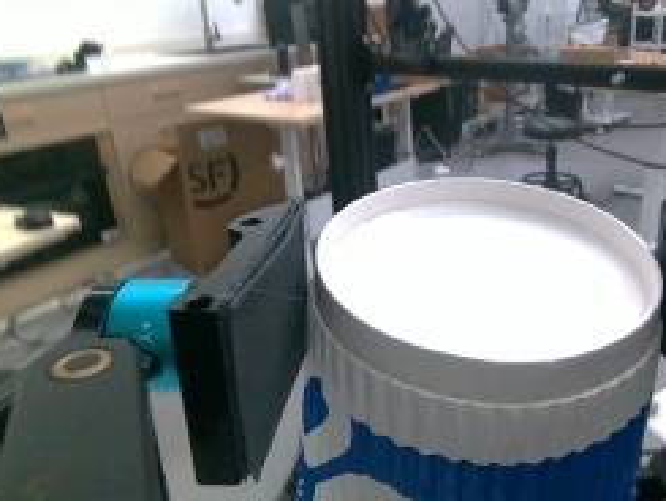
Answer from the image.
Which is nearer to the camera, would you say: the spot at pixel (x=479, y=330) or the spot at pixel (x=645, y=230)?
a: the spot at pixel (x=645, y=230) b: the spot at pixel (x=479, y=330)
b
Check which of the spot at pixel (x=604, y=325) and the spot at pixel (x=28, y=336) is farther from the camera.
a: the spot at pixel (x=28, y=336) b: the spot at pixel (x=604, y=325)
a
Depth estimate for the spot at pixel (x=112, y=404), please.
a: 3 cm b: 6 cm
b
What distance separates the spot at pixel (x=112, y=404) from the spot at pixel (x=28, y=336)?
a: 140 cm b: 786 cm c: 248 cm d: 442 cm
c
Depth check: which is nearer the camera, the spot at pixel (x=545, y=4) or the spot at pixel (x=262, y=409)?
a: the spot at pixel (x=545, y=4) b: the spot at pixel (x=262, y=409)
b
